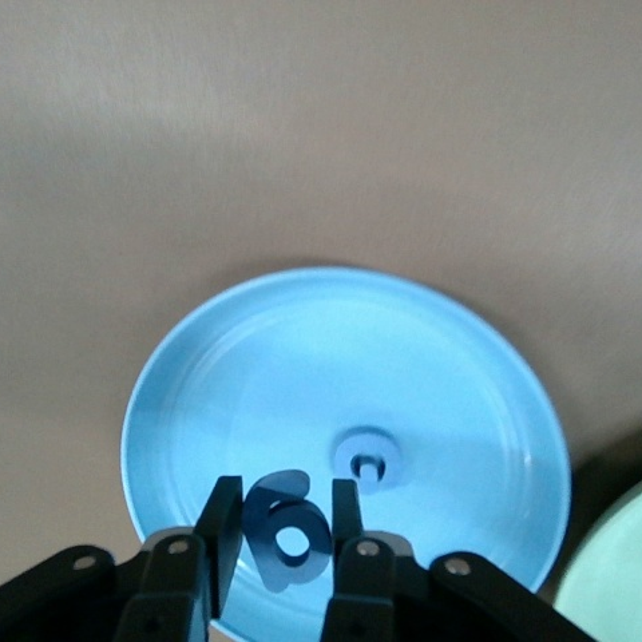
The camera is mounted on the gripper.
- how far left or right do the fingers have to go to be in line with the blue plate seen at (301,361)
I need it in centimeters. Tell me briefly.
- Best guess: 0.3 centimeters right.
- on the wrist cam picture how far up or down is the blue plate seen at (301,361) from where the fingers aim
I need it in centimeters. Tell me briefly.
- Moving 4.3 centimeters up aligns it.
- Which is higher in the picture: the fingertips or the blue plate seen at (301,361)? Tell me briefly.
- In the picture, the blue plate seen at (301,361) appears higher than the fingertips.
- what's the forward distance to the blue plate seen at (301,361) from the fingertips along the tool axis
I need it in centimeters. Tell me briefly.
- Roughly 5.6 centimeters ahead of the tips.
